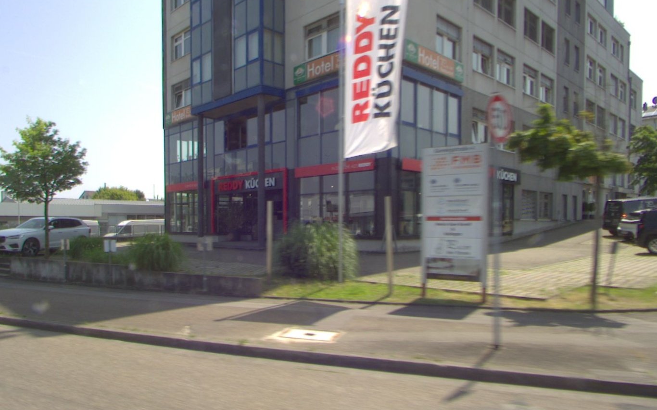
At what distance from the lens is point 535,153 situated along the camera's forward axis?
30.9ft

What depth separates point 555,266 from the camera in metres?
14.8

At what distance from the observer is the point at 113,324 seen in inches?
286

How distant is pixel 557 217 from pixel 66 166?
29175 millimetres

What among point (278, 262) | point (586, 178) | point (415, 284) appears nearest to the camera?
point (586, 178)

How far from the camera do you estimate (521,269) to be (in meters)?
14.4

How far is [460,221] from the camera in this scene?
9348mm

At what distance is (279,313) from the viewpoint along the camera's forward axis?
8205 millimetres

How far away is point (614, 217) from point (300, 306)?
76.9 ft

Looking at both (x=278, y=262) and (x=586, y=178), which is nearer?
(x=586, y=178)

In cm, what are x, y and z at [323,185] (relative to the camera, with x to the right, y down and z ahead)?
(-28, -83, 2153)

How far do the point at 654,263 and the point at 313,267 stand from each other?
10.9 meters

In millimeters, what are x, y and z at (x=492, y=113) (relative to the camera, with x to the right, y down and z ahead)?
(1894, -1025, 5863)

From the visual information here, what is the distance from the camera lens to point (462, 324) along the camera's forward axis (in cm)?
725

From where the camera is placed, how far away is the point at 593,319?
7647mm

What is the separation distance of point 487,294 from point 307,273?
14.1 feet

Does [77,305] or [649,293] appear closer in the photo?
[77,305]

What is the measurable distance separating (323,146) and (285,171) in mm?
2562

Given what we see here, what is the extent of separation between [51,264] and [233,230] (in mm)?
12875

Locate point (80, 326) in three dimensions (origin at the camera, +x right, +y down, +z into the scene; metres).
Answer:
(-4.02, 1.89, 7.17)

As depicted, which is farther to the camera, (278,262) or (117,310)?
(278,262)

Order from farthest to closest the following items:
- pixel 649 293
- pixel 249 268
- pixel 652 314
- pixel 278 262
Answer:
pixel 249 268, pixel 278 262, pixel 649 293, pixel 652 314

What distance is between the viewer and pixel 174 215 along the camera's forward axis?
30938 millimetres
